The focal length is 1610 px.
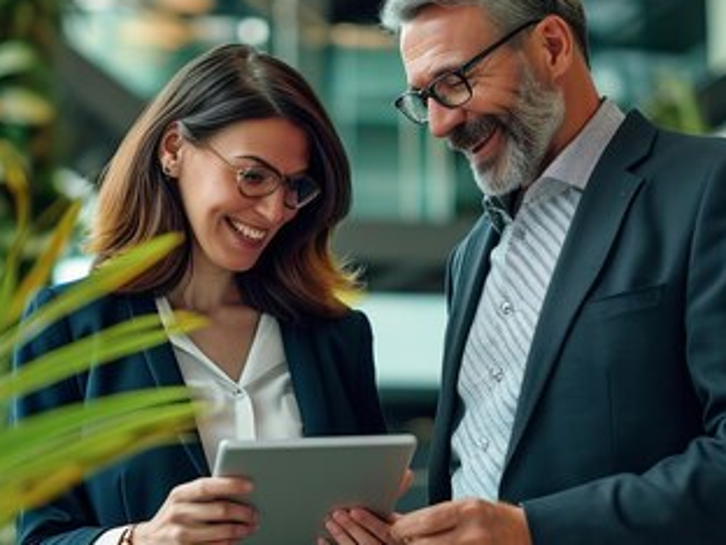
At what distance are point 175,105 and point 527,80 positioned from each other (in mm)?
485

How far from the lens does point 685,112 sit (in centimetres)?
626

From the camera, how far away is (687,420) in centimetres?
188

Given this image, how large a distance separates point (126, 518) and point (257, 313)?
364mm

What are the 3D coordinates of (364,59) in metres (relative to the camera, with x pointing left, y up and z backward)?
(-0.01, 1.22, -9.25)

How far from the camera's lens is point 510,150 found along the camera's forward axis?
212cm

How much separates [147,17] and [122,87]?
1.59ft

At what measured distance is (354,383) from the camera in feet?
7.37

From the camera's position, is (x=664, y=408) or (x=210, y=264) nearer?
(x=664, y=408)

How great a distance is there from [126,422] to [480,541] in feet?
3.07

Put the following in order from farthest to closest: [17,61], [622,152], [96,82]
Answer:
[96,82], [17,61], [622,152]

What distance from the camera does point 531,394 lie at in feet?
6.27

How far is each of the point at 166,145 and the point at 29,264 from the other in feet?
6.85

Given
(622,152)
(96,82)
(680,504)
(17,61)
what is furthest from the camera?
(96,82)

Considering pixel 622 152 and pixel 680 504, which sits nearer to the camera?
pixel 680 504

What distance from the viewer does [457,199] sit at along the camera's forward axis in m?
9.57

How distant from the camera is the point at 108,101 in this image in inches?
290

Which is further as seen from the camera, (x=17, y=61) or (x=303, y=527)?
(x=17, y=61)

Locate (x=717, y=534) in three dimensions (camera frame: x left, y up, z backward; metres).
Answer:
(-0.38, -0.28, -1.74)

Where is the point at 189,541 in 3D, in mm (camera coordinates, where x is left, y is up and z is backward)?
(194, -301, -1793)

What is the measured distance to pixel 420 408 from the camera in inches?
466

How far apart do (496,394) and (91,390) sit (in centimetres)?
53

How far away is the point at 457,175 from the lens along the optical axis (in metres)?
9.64
